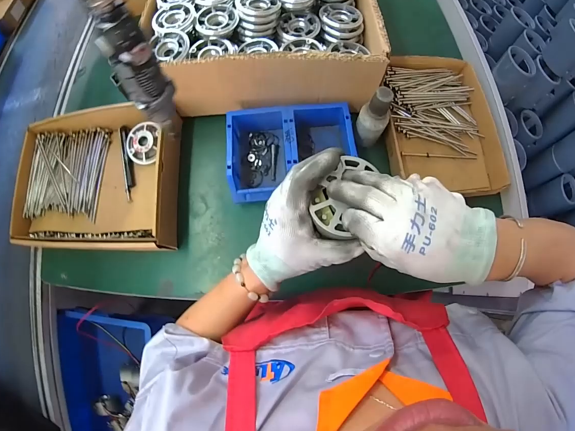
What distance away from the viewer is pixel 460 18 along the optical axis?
0.574 m

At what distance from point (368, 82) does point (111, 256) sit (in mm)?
568

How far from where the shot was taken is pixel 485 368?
0.671 ft

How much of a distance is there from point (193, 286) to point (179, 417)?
36.9cm

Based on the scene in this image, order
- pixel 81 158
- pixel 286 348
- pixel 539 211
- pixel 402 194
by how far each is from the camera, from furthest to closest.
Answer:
pixel 539 211, pixel 81 158, pixel 286 348, pixel 402 194

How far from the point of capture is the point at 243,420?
19.9 centimetres

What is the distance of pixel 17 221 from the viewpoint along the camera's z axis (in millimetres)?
461

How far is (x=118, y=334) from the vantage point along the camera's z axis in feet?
2.435

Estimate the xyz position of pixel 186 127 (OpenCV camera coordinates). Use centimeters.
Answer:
(-20.1, -17.5, 58.4)

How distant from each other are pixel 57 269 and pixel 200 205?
35.9cm

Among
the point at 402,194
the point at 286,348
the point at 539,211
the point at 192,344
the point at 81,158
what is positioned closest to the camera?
the point at 402,194

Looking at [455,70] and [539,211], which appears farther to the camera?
[539,211]

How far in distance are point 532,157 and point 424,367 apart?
0.725m

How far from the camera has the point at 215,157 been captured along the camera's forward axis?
580 millimetres

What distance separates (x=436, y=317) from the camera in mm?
288

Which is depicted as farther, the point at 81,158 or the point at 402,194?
the point at 81,158

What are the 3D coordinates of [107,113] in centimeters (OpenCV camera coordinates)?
(-37.6, -20.9, 54.8)

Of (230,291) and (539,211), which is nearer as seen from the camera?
(230,291)

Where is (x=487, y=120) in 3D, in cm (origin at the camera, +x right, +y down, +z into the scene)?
(42.6, -19.1, 53.9)

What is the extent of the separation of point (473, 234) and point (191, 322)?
1.098 feet

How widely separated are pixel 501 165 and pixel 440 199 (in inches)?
17.20

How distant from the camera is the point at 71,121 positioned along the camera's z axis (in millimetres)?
527

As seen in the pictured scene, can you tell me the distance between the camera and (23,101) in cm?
64.5
